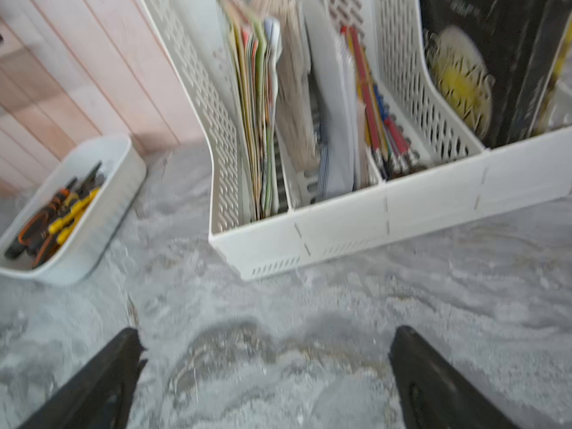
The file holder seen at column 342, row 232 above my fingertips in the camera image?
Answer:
yes
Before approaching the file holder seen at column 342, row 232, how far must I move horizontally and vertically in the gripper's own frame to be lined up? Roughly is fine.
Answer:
0.07 meters right, 0.08 meters down
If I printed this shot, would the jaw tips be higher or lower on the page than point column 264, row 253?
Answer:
lower
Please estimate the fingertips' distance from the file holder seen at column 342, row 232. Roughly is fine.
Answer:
0.20 meters
